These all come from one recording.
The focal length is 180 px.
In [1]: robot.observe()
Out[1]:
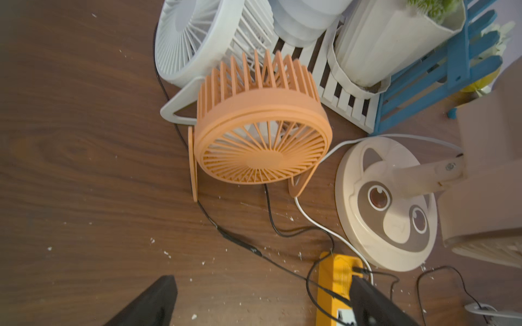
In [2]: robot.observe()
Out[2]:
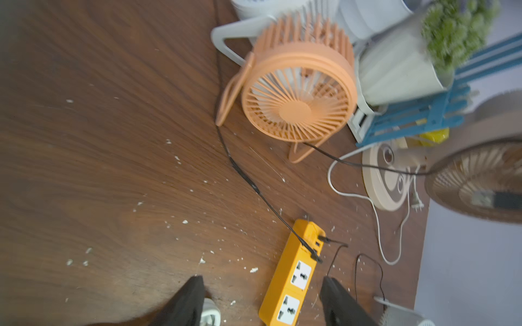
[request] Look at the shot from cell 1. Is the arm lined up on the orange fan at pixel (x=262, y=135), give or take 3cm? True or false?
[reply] false
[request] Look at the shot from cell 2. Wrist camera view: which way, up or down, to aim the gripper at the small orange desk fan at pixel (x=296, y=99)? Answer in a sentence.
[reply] To be aimed dead at the small orange desk fan at pixel (x=296, y=99), I should move in my camera view up.
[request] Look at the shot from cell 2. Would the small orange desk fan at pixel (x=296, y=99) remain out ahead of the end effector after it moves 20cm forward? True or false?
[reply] false
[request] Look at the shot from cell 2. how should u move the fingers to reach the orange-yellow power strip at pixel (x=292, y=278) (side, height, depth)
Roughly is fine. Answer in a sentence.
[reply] Expressed in the hand's own frame, the displacement to the orange-yellow power strip at pixel (x=292, y=278) is 5cm to the right, 17cm down and 12cm forward.
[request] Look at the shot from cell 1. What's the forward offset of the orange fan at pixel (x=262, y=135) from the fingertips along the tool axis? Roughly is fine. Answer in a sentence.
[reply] The along-axis distance from the fingertips to the orange fan at pixel (x=262, y=135) works out to 8cm.
